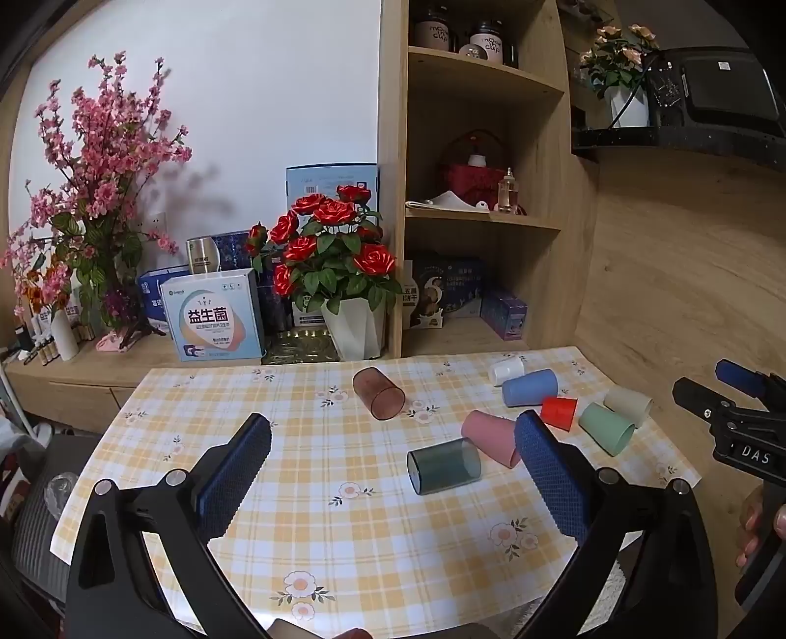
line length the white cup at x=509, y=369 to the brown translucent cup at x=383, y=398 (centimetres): 28.2
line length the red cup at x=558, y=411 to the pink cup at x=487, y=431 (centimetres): 16.6
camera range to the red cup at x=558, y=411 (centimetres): 48.5
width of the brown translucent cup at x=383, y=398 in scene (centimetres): 6.3
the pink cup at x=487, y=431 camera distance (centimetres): 44.0
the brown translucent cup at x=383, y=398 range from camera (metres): 0.522
